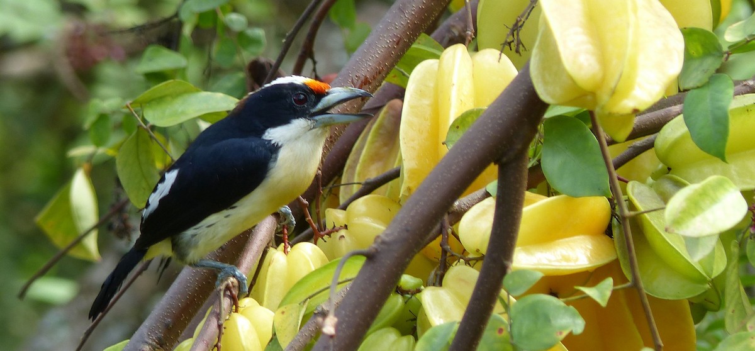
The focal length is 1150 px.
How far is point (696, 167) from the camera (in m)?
0.440
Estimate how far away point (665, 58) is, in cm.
37.4
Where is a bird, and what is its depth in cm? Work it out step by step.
Position in the image: (236, 177)
Endpoints: (89, 311), (350, 87)
Size in pixels = √((350 − 89)² + (311 − 87)²) = 344 px
Physical size ≈ 17.5 cm
Distance = focal length × physical size ÷ size in pixels = 1150 × 17.5 ÷ 344 = 58.5 cm
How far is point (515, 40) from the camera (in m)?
0.503
